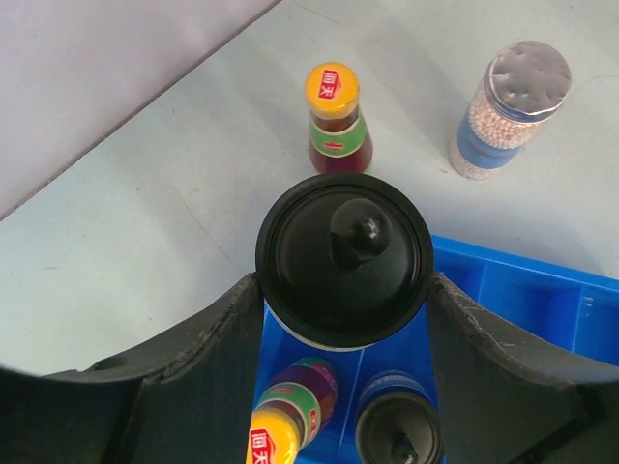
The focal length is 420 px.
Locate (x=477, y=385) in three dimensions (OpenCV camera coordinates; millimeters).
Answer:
(34, 31, 81)

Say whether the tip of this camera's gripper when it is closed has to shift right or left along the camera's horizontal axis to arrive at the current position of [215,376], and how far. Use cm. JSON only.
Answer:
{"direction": "left", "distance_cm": 3.3}

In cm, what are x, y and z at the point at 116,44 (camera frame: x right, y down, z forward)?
(-17.8, -17.4, 40.4)

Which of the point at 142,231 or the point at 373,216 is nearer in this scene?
the point at 373,216

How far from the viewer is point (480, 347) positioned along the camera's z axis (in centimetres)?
7.9

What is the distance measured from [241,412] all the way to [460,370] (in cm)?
5.6

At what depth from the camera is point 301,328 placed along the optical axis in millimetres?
134

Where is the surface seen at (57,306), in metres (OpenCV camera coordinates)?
(-0.255, 0.076, 0.447)

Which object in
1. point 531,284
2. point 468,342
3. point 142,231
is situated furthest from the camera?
point 142,231

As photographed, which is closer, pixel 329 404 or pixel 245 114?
pixel 329 404

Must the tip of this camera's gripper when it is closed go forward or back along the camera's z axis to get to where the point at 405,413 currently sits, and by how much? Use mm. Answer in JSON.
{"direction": "forward", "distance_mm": 124}

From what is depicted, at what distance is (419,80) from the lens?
0.440 metres

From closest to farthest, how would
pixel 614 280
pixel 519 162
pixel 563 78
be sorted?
pixel 563 78 → pixel 614 280 → pixel 519 162

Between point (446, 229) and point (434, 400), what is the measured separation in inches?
6.44

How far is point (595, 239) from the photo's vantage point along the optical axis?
1.264 feet

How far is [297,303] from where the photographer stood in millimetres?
135

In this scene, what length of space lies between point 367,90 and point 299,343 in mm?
274

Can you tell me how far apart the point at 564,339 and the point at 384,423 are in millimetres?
180

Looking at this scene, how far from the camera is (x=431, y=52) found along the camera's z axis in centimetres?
44.4

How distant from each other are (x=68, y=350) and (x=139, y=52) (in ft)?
1.001

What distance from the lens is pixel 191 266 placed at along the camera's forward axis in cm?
43.6

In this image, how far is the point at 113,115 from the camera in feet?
1.542

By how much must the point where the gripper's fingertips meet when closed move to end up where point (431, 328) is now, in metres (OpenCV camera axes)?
(0.024, 0.012, -0.023)

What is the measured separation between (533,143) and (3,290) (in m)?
0.570

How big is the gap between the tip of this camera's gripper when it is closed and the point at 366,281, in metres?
0.018

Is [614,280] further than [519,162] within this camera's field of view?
No

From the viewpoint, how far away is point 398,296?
5.25 inches
